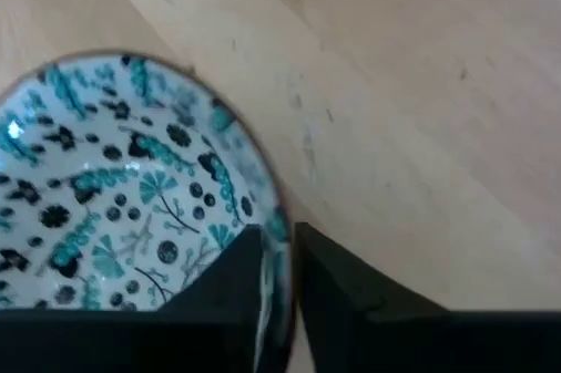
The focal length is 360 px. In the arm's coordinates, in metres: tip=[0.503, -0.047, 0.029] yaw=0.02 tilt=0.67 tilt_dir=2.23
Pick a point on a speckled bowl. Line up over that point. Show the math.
Speckled bowl: at (110, 185)
Spot straight below the gripper: (277, 237)
Error right in the image ≈ -0.071 m
Error up in the image ≈ 0.020 m
Image right, in the arm's axes = (cos(yaw), sin(yaw)) = (cos(0.02), sin(0.02)) = (1.000, 0.020)
Image up, in the arm's axes = (-sin(yaw), cos(yaw)) = (-0.020, 1.000)
Move = error right × image right + error up × image up = -0.071 × (1.000, 0.020) + 0.020 × (-0.020, 1.000) = (-0.071, 0.019) m
New position = tip + move = (0.503, -0.047) + (-0.071, 0.019) = (0.432, -0.028) m
Distance to move = √((-0.071)² + 0.019²) = 0.073 m
Lined up before moving (within 0.02 m)? 0.073 ≥ 0.02, so no
